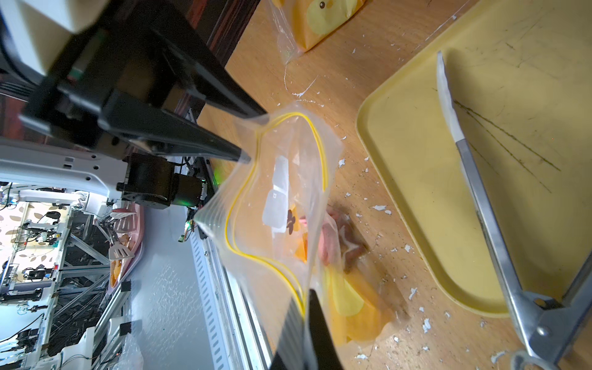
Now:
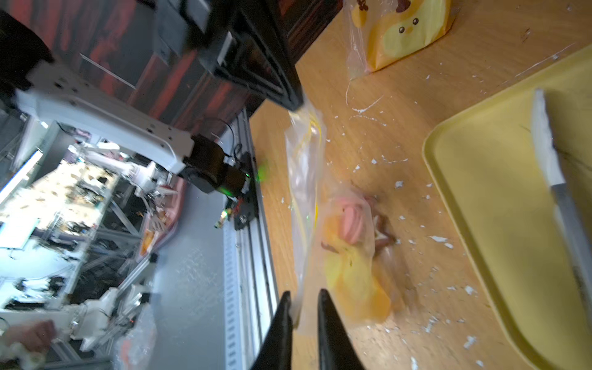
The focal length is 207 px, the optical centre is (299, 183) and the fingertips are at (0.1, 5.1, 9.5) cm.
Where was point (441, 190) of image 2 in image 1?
[374, 161]
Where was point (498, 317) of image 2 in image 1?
[427, 266]
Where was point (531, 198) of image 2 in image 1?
[444, 155]
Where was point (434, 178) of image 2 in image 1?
[368, 151]
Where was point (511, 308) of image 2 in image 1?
[438, 256]
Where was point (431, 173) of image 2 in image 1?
[364, 146]
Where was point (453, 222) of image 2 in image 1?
[386, 189]
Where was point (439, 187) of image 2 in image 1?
[372, 159]
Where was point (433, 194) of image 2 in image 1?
[370, 166]
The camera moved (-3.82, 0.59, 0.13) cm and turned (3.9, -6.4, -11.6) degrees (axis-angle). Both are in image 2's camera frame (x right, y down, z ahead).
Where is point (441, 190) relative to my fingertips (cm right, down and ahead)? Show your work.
Match in image 1: (374, 161)
Lens distortion: small
Corrected for the turn = (374, 161) rotated by (-3.9, 6.4, 11.6) degrees = (403, 193)
Parallax in x = 403 - 441 = -38 px
Pixels from centre = 403 - 299 = 104 px
Depth = (focal length * move right - pixels from centre * move ahead) / parallax = (207 * (-3.82) - 104 * 0.13) / (-38) = (-790.74 - 13.52) / (-38) = -804.26 / (-38) = 21.2 cm
Right of the camera = (x - centre x) * depth / focal length = (441 - 299) * 21.2 / 207 = 14.5 cm
Down from the camera = (y - centre y) * depth / focal length = (190 - 183) * 21.2 / 207 = 0.7 cm
Offset = (right, down, depth) - fingertips = (14.5, 0.7, 21.2) - (0.1, 5.1, 9.5) = (14.4, -4.4, 11.7) cm
Between the fingers? no
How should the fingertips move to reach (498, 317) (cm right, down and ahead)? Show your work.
Match in image 1: (427, 266)
Lens distortion: small
Corrected for the turn = (427, 266) rotated by (-3.9, 6.4, 11.6) degrees = (443, 320)
Parallax in x = 443 - 498 = -55 px
Pixels from centre = 443 - 299 = 144 px
Depth = (focal length * move right - pixels from centre * move ahead) / parallax = (207 * (-3.82) - 144 * 0.13) / (-55) = (-790.74 - 18.72) / (-55) = -809.46 / (-55) = 14.7 cm
Right of the camera ≈ 14.1 cm
Down from the camera ≈ 8.9 cm
Offset = (right, down, depth) - fingertips = (14.1, 8.9, 14.7) - (0.1, 5.1, 9.5) = (14.0, 3.8, 5.2) cm
Between the fingers? no
